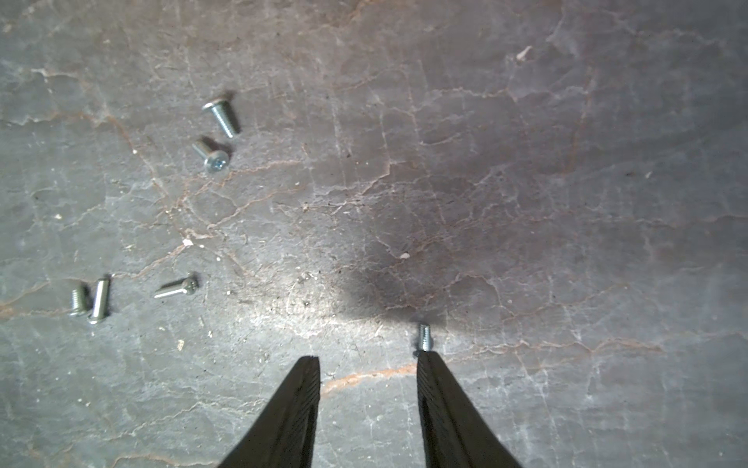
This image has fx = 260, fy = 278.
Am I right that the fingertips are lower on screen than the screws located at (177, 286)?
Yes.

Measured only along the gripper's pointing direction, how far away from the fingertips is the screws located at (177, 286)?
0.044 metres.

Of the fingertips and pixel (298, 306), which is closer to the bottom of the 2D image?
The fingertips.

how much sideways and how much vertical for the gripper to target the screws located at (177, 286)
Left by 0.099 metres / up by 0.002 metres.

